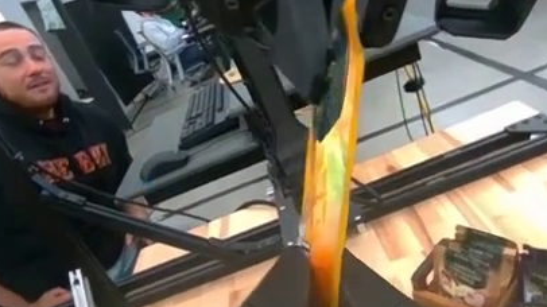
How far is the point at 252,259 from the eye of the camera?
0.66 meters

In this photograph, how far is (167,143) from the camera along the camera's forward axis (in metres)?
1.09

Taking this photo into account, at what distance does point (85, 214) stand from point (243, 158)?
1.295ft

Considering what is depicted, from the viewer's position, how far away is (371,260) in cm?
57.4

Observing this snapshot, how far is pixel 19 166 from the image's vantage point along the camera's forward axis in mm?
573

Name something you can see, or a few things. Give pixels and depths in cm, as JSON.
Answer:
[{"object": "person", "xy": [80, 195], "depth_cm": 62.8}]

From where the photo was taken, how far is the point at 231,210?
85.7 centimetres

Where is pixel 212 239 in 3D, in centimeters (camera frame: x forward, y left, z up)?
(66.4, 9.4, -13.2)

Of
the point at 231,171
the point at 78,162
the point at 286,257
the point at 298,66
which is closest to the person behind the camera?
the point at 286,257

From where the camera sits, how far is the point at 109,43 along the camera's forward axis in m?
4.98

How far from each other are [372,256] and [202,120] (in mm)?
658

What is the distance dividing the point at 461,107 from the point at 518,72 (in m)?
0.48

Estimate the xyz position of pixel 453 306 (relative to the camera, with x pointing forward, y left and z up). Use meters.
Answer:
(0.407, -0.172, -0.147)

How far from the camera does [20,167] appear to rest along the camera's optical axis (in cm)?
57.4

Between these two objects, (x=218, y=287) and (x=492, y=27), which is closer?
(x=492, y=27)

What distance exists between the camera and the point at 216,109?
45.08 inches

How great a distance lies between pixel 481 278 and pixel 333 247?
0.37m

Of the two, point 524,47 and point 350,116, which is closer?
point 350,116
